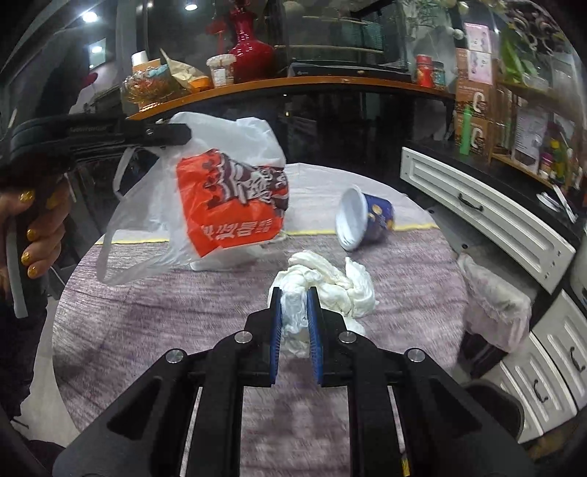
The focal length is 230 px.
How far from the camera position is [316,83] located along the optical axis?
608 mm

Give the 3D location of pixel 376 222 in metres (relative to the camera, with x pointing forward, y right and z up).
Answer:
(0.274, 0.106, 0.019)

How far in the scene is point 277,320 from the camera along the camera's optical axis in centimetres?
9.2

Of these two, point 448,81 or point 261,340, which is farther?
point 448,81

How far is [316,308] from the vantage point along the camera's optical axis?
9.9 centimetres

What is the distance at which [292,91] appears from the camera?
0.669m

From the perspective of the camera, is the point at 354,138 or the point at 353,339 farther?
the point at 354,138

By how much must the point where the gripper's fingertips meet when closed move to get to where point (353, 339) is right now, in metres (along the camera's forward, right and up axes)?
(-0.054, 0.021, -0.001)

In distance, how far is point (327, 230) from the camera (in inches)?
14.09

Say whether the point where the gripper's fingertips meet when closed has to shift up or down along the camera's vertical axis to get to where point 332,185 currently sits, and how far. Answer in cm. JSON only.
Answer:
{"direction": "up", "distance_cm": 15.7}

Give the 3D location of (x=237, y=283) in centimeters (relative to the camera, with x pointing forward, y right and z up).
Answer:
(25.5, -6.5, -5.4)

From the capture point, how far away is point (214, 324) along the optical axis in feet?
0.662

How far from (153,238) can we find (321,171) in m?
0.444

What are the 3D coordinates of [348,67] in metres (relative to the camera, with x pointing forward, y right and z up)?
(0.650, 0.204, 0.636)

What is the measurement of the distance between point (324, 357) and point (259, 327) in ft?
0.097

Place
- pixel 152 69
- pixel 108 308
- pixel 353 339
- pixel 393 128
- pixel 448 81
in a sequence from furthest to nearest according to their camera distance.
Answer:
pixel 393 128, pixel 448 81, pixel 152 69, pixel 108 308, pixel 353 339

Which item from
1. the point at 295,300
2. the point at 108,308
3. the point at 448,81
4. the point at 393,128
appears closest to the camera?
the point at 295,300

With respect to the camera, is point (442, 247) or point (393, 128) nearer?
point (442, 247)

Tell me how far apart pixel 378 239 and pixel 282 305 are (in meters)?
0.215

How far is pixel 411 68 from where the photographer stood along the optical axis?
0.696 m

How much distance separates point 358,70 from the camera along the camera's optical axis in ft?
2.169

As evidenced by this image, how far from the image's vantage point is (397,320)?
207 millimetres

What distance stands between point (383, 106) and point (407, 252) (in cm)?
135.7

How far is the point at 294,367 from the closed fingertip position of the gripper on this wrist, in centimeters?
8.8

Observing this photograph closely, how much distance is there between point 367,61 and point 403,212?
0.997 metres

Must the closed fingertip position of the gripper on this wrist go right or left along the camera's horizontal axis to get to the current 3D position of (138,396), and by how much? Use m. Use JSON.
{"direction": "left", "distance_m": 0.047}

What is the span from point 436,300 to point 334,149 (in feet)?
4.523
